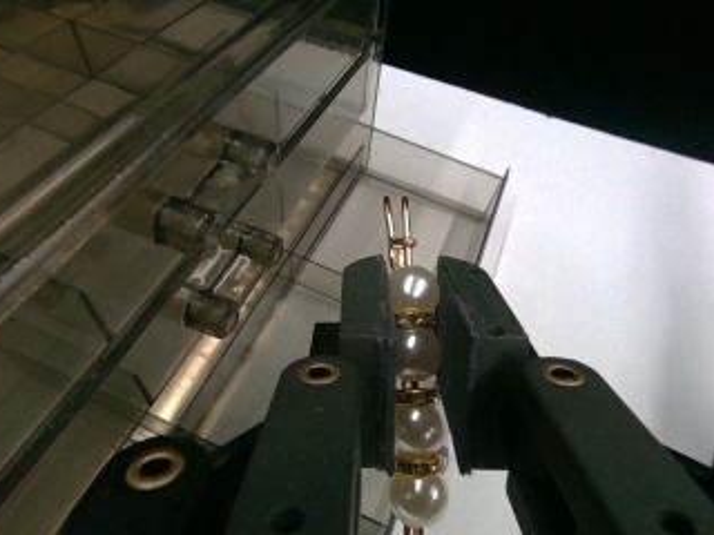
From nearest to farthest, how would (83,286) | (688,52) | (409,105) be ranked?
(83,286) → (409,105) → (688,52)

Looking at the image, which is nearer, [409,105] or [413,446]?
[413,446]

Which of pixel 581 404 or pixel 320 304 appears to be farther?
pixel 320 304

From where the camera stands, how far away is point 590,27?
32.2cm

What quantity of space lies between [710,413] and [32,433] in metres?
0.215

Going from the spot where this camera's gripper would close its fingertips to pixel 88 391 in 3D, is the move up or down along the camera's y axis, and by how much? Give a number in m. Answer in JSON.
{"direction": "down", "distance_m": 0.017}

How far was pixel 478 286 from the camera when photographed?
91 mm

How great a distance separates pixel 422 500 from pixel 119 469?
5.1 centimetres

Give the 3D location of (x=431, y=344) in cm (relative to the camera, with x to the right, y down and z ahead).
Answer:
(1.4, 1.5, 9.1)

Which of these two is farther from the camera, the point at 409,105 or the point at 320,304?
the point at 409,105

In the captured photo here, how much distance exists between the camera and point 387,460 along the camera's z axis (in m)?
0.081

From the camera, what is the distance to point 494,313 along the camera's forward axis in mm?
82

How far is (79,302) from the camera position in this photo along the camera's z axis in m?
0.086

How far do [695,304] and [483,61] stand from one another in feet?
0.731

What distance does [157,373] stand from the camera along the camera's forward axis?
12.4cm

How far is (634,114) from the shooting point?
0.332 m

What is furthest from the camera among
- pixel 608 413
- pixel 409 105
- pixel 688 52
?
pixel 688 52

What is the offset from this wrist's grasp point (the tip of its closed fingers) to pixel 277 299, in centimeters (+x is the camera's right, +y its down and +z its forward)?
(-4.3, 0.5, 7.5)

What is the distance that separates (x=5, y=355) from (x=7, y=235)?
1.8 centimetres

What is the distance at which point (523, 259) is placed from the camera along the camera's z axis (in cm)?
21.7

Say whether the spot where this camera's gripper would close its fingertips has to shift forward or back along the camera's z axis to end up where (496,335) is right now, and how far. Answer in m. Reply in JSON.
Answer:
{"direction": "back", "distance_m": 0.036}

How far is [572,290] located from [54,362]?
0.630 feet

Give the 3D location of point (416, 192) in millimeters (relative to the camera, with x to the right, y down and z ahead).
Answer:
(29, -36, 232)

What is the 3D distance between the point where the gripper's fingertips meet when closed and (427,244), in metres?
0.106

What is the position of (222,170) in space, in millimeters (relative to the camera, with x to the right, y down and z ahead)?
(-31, -22, 111)

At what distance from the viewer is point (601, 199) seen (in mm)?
246

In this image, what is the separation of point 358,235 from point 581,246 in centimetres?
10.6
